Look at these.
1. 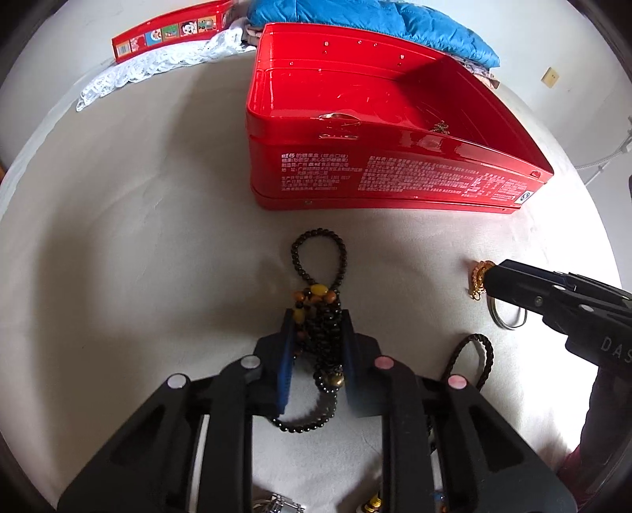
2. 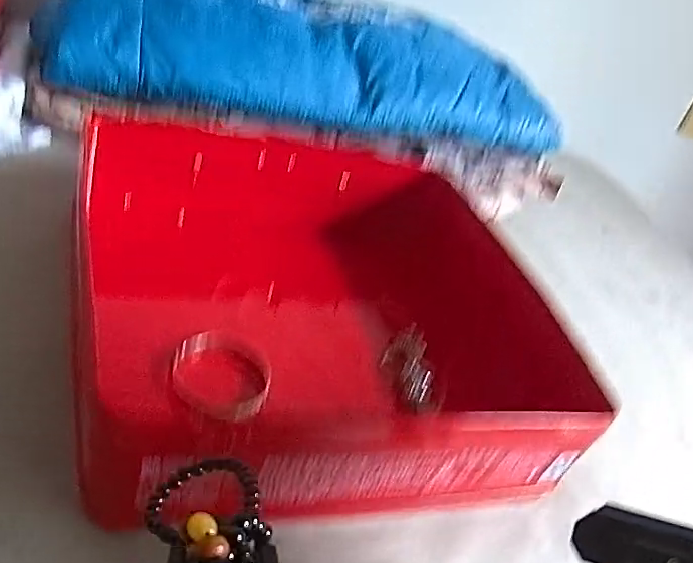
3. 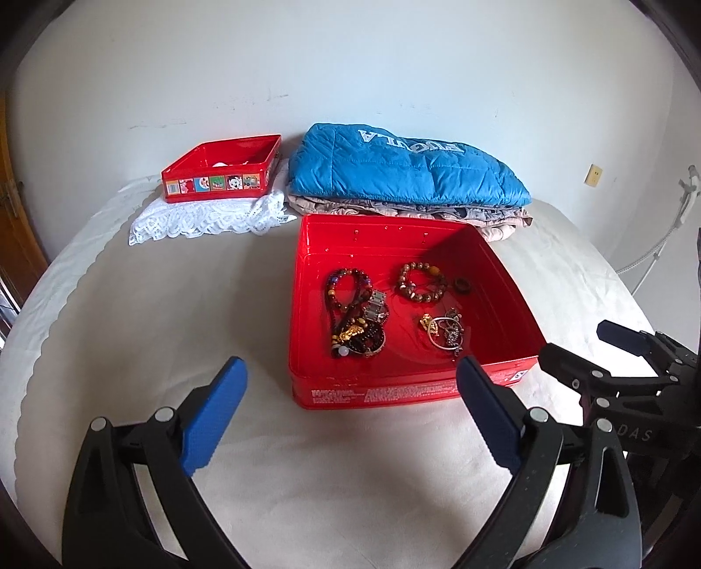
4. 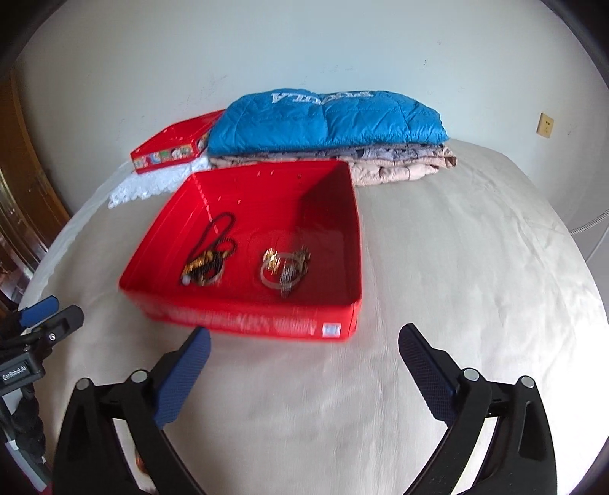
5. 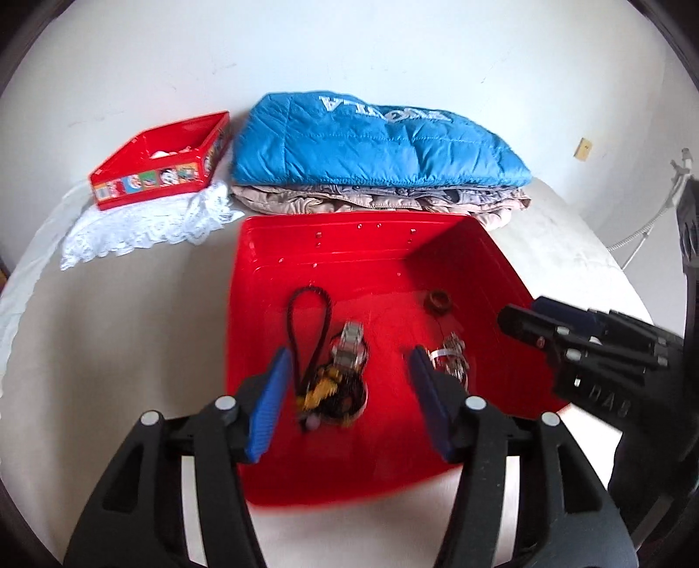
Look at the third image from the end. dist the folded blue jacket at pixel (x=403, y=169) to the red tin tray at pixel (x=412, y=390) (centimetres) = 36.0
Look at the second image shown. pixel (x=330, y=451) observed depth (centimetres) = 21.6
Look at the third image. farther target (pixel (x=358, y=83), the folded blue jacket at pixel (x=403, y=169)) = pixel (x=358, y=83)
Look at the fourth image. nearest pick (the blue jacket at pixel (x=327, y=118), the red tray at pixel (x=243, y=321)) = red tray
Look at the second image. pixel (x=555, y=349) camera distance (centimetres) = 33.2
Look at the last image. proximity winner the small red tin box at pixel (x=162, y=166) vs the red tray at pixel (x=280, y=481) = red tray
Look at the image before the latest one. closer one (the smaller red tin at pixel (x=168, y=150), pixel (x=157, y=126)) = smaller red tin at pixel (x=168, y=150)
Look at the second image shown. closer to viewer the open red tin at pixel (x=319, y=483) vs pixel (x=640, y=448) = open red tin at pixel (x=319, y=483)
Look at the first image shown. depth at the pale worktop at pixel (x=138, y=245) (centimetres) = 12.5
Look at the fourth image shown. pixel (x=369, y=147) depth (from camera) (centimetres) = 37.6
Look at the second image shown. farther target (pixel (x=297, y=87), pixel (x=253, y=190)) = pixel (x=297, y=87)
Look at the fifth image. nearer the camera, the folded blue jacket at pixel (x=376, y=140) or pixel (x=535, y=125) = folded blue jacket at pixel (x=376, y=140)
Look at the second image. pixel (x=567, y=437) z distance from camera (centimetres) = 27.4
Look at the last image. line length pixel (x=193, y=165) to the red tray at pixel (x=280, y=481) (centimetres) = 38.6
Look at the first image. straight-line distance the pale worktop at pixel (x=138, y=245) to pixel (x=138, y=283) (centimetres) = 2.6
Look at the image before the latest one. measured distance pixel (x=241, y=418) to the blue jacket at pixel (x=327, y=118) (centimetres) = 45.0
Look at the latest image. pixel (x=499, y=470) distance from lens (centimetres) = 4.6
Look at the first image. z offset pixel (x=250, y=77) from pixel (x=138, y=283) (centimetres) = 9.8
